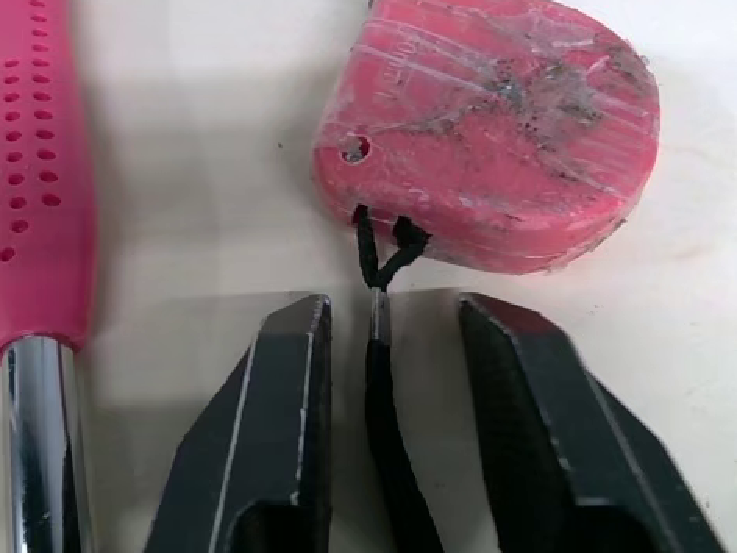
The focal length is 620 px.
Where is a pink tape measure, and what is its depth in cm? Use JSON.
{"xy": [492, 116], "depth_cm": 10.3}
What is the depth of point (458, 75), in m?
0.107
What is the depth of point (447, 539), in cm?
8.4
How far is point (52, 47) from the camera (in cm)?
11.8
